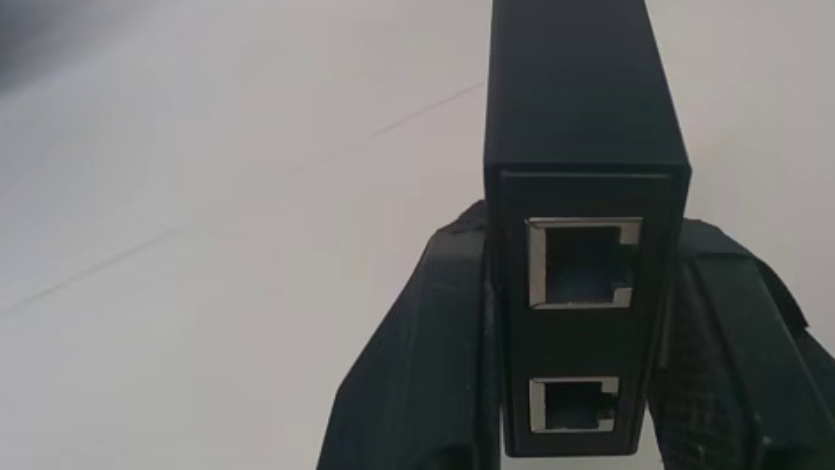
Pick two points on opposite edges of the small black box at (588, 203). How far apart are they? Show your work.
Actual span ≈ 2.0 cm
Edge pixels: (486, 203), (685, 203)
Span in pixels = 685 - 486 = 199 px
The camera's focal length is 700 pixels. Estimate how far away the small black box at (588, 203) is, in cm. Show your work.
Distance from the camera = focal length · actual span / span in pixels = 700 · 2.0 / 199 = 7.0 cm
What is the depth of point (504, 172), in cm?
7.0
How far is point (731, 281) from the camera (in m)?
0.072
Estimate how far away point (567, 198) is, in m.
0.071
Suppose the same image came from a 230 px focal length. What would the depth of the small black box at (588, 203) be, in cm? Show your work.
Distance from the camera = focal length · actual span / span in pixels = 230 · 2.0 / 199 = 2.3 cm
